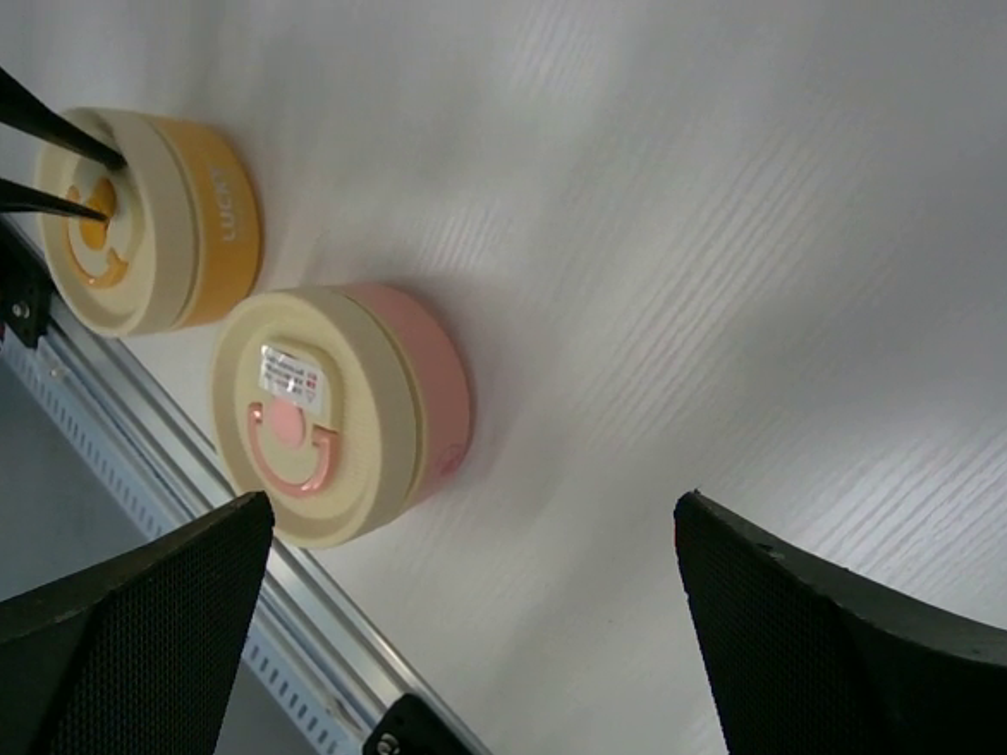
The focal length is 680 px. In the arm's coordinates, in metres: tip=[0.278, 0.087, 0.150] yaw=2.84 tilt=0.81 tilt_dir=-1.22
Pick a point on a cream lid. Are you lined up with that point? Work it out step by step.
Cream lid: pixel (315, 410)
Where the gripper would land, going straight down: (666, 390)
Gap right in the picture ~ -0.129 m
Gap up in the picture ~ -0.013 m
Picture right, in the arm's axes = (cos(yaw), sin(yaw)) = (cos(2.84), sin(2.84)) = (-0.955, 0.297)
Picture up, in the arm's axes = (-sin(yaw), cos(yaw)) = (-0.297, -0.955)
Move = gap right * picture right + gap up * picture up = -0.129 * (-0.955, 0.297) + (-0.013) * (-0.297, -0.955) = (0.127, -0.026) m
Goal = tip + move = (0.278, 0.087) + (0.127, -0.026) = (0.405, 0.061) m
Distance to move = sqrt(0.127**2 + (-0.026)**2) = 0.130 m
Lined up (within 0.02 m)? 0.130 >= 0.02, so no
